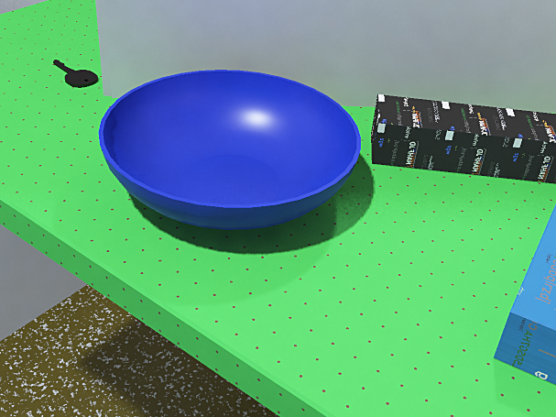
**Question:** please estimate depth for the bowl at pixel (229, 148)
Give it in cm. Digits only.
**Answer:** 58.3

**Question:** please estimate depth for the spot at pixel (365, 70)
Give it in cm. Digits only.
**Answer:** 64.1

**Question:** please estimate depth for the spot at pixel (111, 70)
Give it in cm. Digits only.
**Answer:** 62.7

